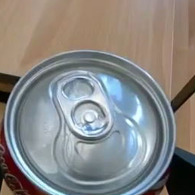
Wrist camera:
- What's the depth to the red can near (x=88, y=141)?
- 7.6 cm
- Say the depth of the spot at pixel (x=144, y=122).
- 8.4 cm
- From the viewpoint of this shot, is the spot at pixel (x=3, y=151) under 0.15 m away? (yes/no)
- Yes
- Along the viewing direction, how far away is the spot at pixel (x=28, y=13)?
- 20.5 cm
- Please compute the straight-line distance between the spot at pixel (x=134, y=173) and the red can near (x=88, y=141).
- 1.7 cm
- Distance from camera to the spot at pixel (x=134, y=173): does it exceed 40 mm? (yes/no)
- Yes
